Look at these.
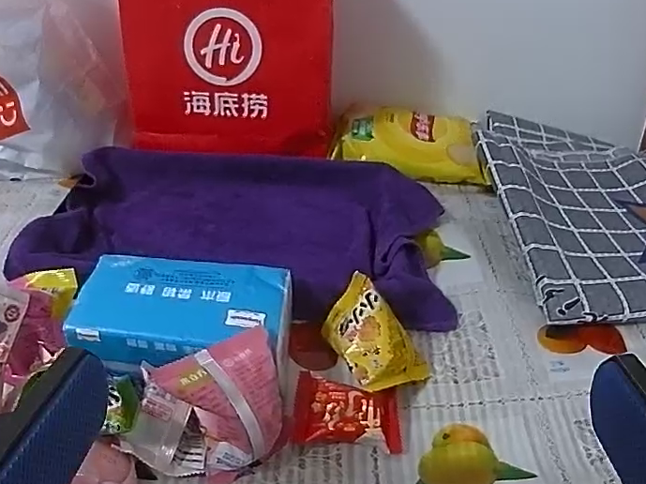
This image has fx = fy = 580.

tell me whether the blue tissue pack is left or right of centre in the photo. left
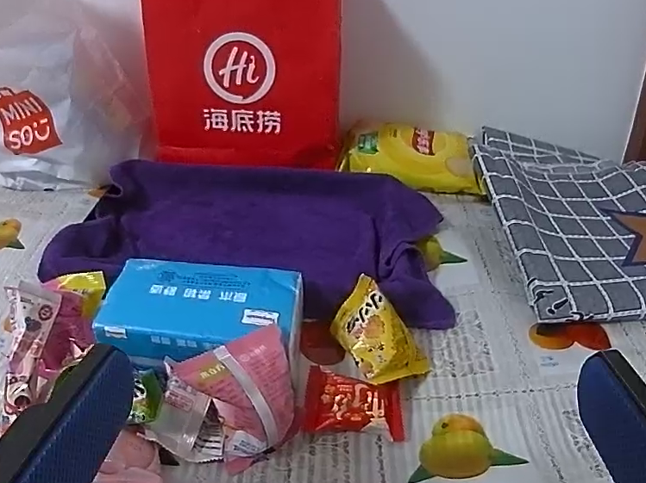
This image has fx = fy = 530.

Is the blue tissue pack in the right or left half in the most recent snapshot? left
